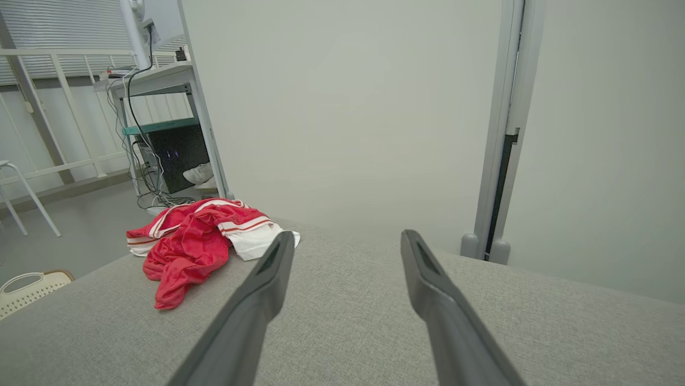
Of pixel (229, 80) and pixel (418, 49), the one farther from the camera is pixel (229, 80).
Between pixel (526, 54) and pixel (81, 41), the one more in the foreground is pixel (526, 54).
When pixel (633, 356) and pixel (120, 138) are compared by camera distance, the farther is pixel (120, 138).
